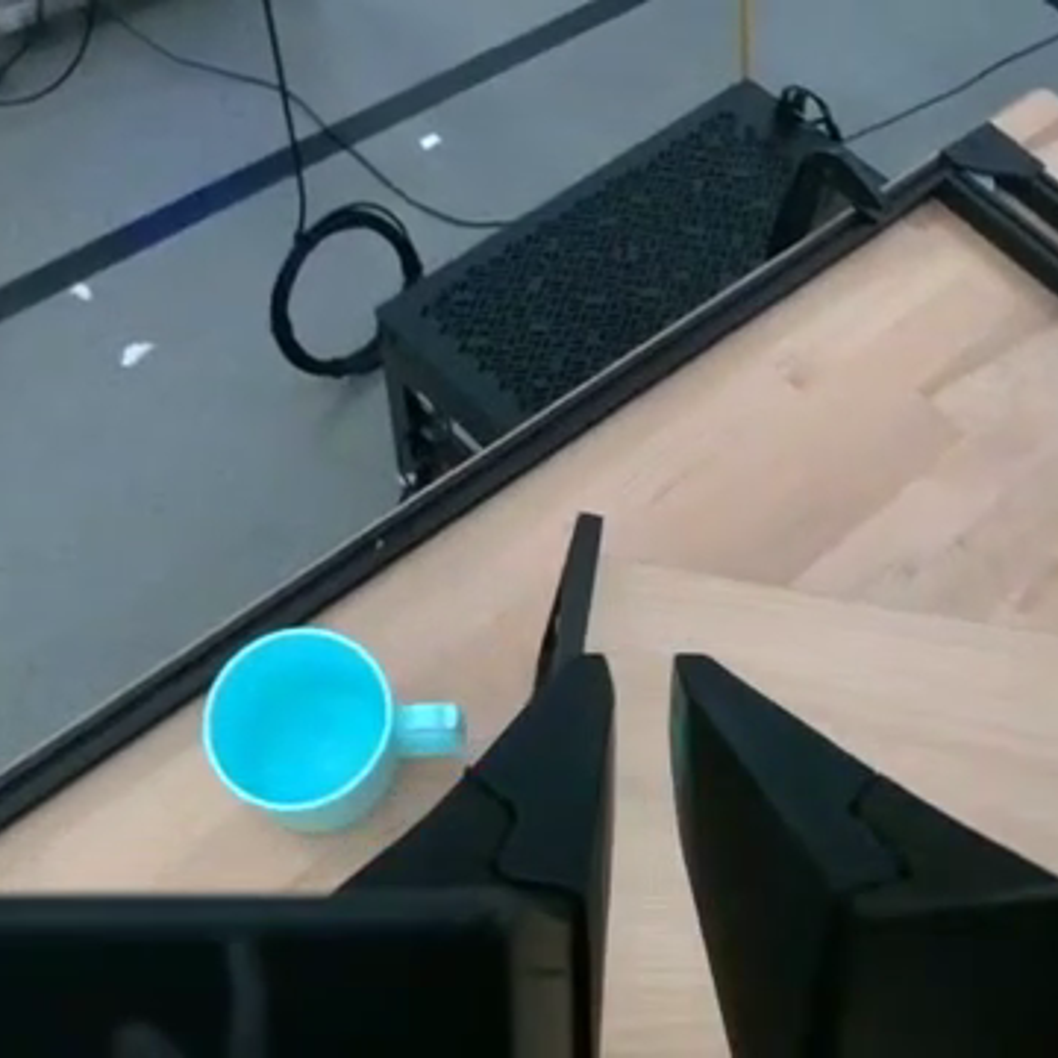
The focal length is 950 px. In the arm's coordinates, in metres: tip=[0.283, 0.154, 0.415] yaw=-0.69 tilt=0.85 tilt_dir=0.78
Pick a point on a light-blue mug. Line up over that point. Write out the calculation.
Light-blue mug: at (310, 736)
Going straight down, the gripper lands at: (485, 968)
Offset right in the picture ~ -0.097 m
Offset up in the picture ~ 0.110 m
Picture right, in the arm's axes = (cos(yaw), sin(yaw)) = (cos(-0.69), sin(-0.69)) = (0.771, -0.637)
Picture up, in the arm's axes = (-sin(yaw), cos(yaw)) = (0.637, 0.771)
Move = offset right * picture right + offset up * picture up = -0.097 * (0.771, -0.637) + 0.110 * (0.637, 0.771) = (-0.005, 0.147) m
Goal = tip + move = (0.283, 0.154) + (-0.005, 0.147) = (0.278, 0.301) m
Length of the move = sqrt((-0.005)**2 + 0.147**2) = 0.147 m
Lined up before the move (within 0.02 m)? 0.147 >= 0.02, so no
